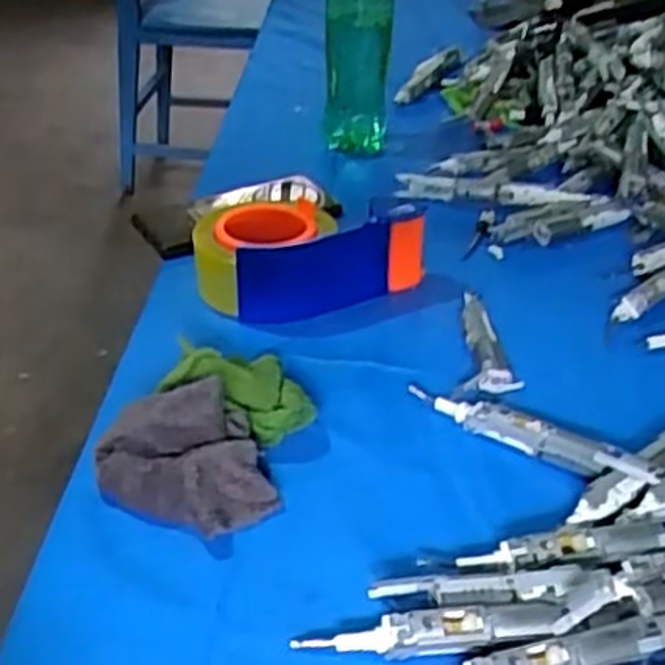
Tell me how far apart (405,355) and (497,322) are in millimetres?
85

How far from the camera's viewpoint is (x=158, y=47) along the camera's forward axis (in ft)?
6.942

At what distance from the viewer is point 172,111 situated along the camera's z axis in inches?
94.47

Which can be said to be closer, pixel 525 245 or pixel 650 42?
pixel 525 245

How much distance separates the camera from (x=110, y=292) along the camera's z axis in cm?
183.2

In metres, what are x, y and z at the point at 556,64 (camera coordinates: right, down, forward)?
(0.220, -0.263, 0.924)

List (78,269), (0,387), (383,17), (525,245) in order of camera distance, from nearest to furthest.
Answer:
(525,245) → (383,17) → (0,387) → (78,269)

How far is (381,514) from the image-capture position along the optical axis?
20.03 inches

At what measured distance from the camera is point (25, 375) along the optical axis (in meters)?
1.647

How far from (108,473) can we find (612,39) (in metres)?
0.691

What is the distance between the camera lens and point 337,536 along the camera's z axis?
49.1 centimetres

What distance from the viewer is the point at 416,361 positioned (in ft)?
2.007

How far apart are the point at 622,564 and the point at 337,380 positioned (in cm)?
20.8

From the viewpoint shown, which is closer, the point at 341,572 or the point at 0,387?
the point at 341,572

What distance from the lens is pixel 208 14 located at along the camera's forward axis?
2003 mm

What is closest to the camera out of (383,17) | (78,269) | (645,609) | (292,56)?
(645,609)

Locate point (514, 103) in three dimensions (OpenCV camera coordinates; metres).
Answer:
(0.183, -0.231, 0.947)

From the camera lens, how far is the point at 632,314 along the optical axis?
654 mm

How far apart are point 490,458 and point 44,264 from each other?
157.9cm

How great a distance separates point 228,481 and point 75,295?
1430mm

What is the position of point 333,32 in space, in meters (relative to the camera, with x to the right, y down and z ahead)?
(0.001, -0.288, 0.889)

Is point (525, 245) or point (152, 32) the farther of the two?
point (152, 32)

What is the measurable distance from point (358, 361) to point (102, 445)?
0.600 ft
